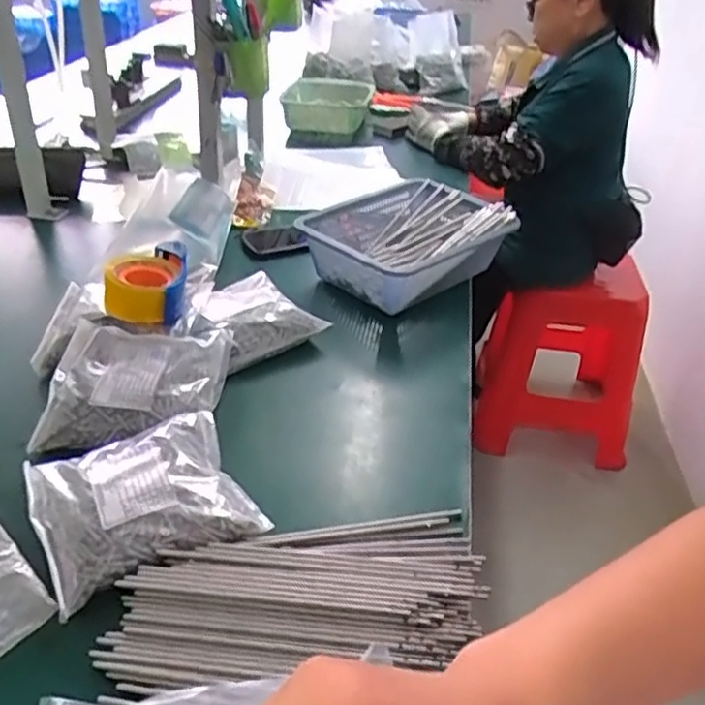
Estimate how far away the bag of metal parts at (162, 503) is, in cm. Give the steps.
Edge pixels: (59, 619), (272, 523)
Real size ≈ 22.7 cm
Apparent size = √((272 - 59)² + (619 - 523)²) = 234 px
Focal length ≈ 700 px
Distance = focal length · real size / apparent size = 700 · 22.7 / 234 = 67.9 cm
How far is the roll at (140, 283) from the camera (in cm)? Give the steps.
Edge pixels: (169, 242), (169, 326)
Real size ≈ 11.2 cm
Apparent size = 326 - 242 = 84 px
Distance = focal length · real size / apparent size = 700 · 11.2 / 84 = 93.3 cm
